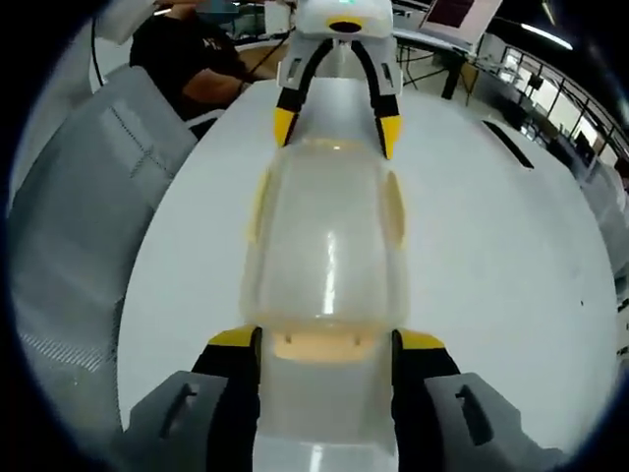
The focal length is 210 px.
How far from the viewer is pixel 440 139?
23.7cm

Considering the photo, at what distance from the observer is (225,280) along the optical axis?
136 millimetres

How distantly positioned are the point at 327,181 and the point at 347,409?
17.9cm

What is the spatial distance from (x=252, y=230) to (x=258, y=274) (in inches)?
1.45

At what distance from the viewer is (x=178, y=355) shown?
0.11 m

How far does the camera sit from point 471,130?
273 millimetres

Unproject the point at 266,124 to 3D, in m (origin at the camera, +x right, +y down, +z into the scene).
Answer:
(-0.074, -0.153, 0.240)

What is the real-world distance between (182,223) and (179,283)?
6.0 cm

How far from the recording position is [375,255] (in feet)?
0.47

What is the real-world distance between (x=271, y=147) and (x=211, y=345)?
20.2 centimetres

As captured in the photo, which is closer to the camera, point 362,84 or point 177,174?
point 177,174

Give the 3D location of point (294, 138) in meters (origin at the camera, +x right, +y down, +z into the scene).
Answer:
(-0.032, -0.118, 0.221)

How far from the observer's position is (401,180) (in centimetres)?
18.8

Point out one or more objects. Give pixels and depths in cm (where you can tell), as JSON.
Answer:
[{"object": "end latch", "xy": [319, 346], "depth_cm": 11.2}, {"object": "chair", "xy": [79, 226]}]

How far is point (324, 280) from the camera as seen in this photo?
13.6 centimetres

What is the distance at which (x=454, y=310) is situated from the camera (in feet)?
0.41

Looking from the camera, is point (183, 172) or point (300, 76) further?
point (183, 172)
